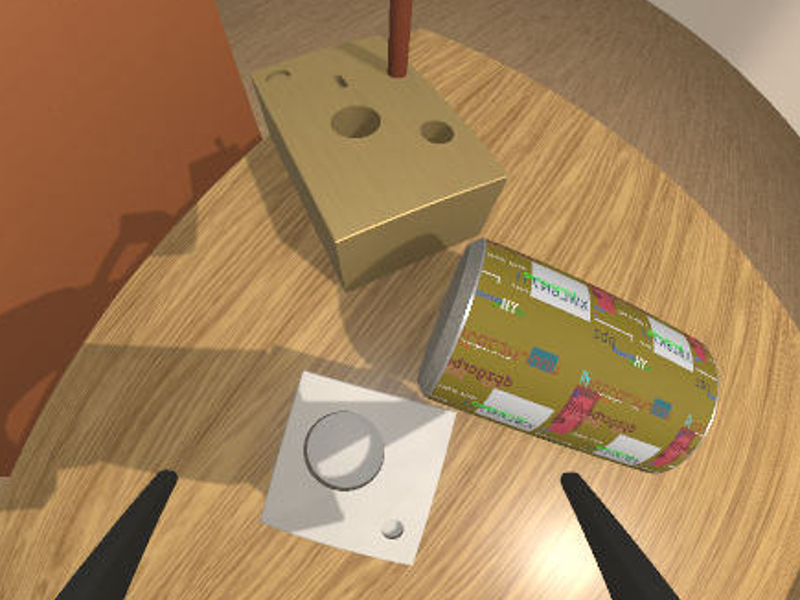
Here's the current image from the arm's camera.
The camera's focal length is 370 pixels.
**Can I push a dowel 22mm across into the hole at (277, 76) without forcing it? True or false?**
false

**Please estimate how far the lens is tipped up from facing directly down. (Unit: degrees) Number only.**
19

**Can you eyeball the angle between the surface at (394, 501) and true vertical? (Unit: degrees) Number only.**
90

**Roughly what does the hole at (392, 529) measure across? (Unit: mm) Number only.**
8

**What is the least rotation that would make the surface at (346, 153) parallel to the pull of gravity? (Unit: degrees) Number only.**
90

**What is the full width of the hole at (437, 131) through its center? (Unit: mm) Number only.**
15

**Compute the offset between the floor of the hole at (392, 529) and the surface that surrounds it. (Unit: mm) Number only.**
3

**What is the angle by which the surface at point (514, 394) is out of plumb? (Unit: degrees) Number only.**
40

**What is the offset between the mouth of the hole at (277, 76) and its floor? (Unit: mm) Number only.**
4

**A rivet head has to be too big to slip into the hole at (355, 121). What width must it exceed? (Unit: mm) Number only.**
22

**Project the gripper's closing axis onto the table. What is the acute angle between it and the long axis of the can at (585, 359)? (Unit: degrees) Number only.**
21

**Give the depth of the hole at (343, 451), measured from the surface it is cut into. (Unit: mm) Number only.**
8

